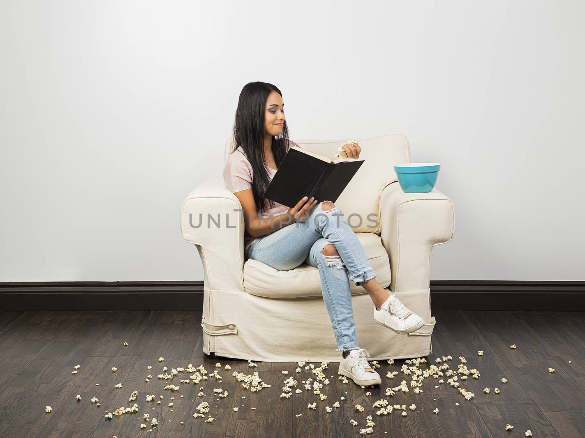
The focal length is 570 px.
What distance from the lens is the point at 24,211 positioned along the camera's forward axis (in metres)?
2.85

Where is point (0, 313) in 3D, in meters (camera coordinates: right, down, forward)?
(-1.46, 0.47, 2.82)

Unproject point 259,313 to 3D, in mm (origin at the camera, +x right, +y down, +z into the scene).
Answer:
(-127, 364, 2186)

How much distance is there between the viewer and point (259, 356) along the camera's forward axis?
2219mm

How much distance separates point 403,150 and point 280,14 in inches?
34.7

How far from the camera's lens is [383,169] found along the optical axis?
2.54 meters

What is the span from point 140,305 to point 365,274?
1349mm

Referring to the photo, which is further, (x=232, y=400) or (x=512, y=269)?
(x=512, y=269)

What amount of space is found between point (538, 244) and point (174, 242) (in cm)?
184

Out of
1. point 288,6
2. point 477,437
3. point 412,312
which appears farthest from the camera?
point 288,6

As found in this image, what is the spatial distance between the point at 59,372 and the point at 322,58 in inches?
71.0

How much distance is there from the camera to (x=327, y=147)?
262 cm

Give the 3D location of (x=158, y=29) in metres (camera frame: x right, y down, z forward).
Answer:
(-0.64, -0.91, 2.72)

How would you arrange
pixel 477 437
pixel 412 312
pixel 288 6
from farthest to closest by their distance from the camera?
pixel 288 6, pixel 412 312, pixel 477 437

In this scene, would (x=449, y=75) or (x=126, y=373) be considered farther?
(x=449, y=75)

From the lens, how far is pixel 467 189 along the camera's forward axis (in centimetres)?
285

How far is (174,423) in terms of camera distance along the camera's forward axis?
175cm

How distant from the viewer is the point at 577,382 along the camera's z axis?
6.59 ft

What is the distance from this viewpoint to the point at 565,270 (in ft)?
9.51

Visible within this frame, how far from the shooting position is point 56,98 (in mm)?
2759

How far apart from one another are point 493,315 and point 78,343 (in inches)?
76.1

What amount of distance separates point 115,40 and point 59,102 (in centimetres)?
41

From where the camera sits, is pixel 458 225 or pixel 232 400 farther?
pixel 458 225
